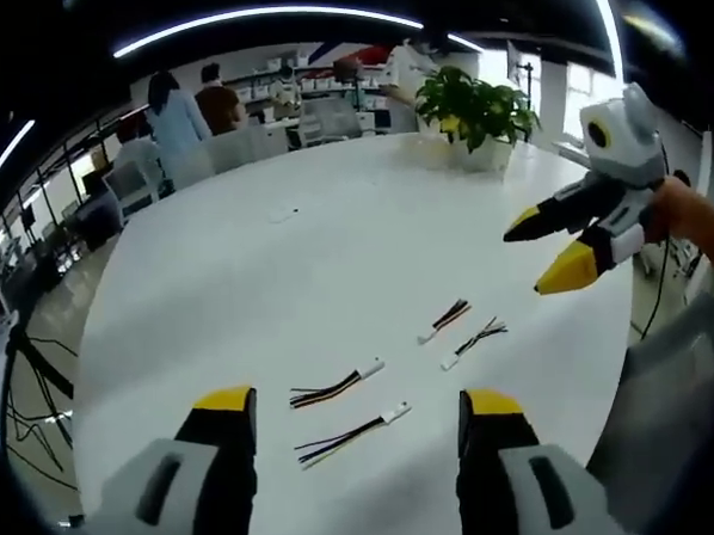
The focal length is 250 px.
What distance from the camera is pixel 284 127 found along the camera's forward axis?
2637 millimetres

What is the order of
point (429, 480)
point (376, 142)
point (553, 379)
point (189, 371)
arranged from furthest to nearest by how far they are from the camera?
1. point (376, 142)
2. point (189, 371)
3. point (553, 379)
4. point (429, 480)

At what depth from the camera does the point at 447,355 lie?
22.3 cm

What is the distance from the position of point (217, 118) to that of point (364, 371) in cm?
252.4

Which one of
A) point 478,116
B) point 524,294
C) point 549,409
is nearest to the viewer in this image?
point 549,409

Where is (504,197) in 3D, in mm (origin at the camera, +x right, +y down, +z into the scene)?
(353, -171, 515)

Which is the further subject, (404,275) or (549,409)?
(404,275)

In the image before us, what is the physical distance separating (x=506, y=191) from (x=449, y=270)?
403 millimetres

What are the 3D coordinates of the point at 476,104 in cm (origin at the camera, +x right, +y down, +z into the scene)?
(32.6, -45.2, 52.9)

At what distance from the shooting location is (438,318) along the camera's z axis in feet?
0.856

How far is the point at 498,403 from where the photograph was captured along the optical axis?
80 millimetres

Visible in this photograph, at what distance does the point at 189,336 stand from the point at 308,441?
196mm

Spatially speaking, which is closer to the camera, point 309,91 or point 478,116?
point 478,116

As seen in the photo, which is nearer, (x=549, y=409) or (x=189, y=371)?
(x=549, y=409)

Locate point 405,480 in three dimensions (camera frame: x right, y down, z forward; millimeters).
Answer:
(35, 159, 135)

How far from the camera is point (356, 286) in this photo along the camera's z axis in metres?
0.309

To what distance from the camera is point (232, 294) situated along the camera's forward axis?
30.8 cm

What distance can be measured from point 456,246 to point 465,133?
0.422 m

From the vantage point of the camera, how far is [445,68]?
578mm

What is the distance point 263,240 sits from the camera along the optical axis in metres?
0.408

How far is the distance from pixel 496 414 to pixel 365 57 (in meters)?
5.928

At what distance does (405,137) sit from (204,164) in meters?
0.926

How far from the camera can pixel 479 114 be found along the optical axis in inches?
21.30
